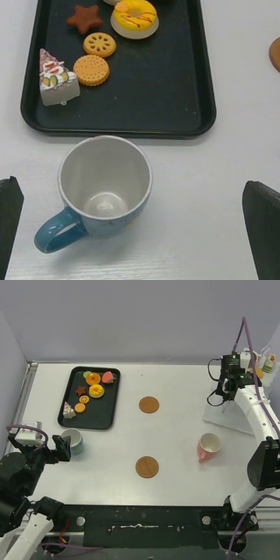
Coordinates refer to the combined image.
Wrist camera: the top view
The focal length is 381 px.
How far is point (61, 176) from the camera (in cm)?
33.2
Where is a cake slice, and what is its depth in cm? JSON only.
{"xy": [57, 79], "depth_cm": 45.7}
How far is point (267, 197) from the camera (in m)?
0.123
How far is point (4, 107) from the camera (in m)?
0.474
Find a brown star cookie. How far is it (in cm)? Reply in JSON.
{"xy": [85, 17], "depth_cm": 54.2}
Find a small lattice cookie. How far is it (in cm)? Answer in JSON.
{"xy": [100, 44], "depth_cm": 52.9}
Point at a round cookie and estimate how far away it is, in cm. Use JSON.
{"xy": [91, 69], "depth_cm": 50.3}
